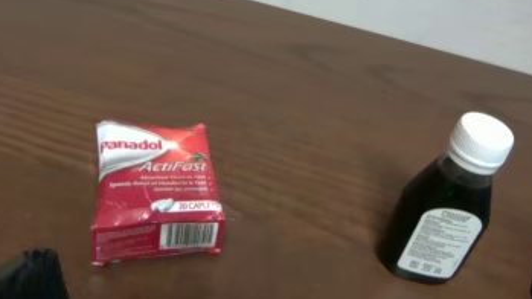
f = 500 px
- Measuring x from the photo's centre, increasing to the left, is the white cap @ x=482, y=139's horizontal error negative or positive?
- negative
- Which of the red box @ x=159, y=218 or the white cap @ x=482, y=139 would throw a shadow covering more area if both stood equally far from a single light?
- the red box
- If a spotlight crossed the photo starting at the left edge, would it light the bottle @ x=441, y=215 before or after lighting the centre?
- after
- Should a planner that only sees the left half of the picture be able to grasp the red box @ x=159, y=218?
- yes
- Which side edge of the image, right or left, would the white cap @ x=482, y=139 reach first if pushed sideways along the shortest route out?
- right
